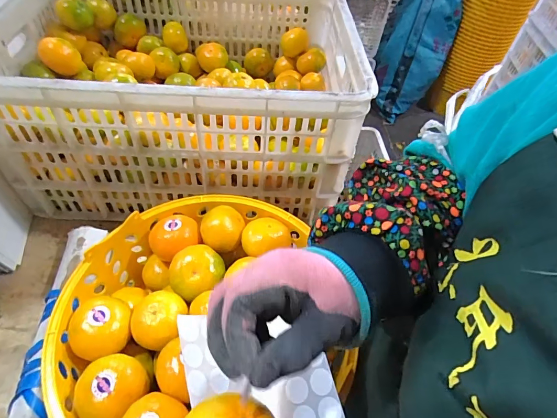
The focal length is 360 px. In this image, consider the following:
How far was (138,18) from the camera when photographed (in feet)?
2.418

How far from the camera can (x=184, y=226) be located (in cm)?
47.3

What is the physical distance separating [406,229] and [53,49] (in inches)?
25.35

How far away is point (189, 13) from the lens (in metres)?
0.797

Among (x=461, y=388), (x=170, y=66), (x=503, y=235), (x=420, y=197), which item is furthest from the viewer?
(x=170, y=66)

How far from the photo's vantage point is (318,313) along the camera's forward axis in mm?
228

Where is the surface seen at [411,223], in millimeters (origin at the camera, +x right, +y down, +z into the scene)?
(101, 10, 277)

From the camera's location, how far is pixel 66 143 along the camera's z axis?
0.541m

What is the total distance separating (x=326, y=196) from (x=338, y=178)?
42 mm

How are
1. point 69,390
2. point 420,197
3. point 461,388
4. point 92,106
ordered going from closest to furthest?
point 461,388 < point 420,197 < point 69,390 < point 92,106

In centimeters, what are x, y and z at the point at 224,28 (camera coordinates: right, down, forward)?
(-12.4, -41.5, 79.3)

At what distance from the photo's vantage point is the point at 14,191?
0.613m

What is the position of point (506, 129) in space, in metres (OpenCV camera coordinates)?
(0.162, -0.057, 0.253)

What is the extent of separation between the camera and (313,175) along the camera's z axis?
0.609 meters

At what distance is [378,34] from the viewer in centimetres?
183.2

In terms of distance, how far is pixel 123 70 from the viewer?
0.635 meters

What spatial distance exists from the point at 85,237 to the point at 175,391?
36.8 cm

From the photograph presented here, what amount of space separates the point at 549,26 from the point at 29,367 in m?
1.392

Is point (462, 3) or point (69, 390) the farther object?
point (462, 3)

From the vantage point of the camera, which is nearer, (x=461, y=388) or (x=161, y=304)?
(x=461, y=388)

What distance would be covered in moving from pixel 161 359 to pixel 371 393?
21.3 centimetres

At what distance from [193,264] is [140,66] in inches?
18.59
